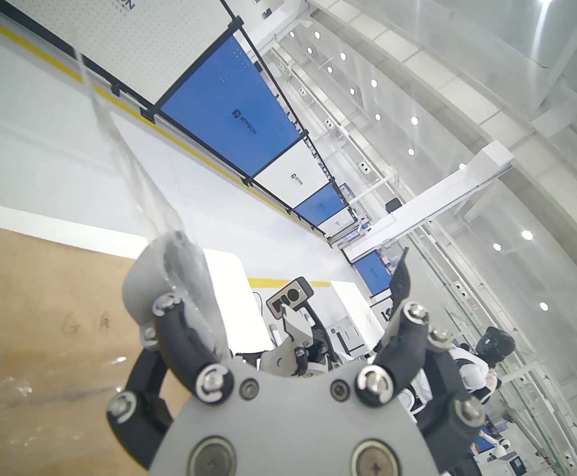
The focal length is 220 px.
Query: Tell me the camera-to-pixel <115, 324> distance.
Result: Pixel <115, 324> sits about 0.5 ft away.
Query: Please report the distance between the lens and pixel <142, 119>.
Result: Somewhere near 5.9 ft.
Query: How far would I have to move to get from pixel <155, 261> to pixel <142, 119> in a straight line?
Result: Just about 7.8 ft.
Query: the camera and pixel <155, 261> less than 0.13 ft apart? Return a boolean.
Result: false
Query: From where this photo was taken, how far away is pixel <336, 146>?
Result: Estimated at 20.6 ft.
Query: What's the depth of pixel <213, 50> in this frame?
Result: Approximately 5.6 ft.
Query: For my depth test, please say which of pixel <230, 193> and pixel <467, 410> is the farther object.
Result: Farther: pixel <230, 193>
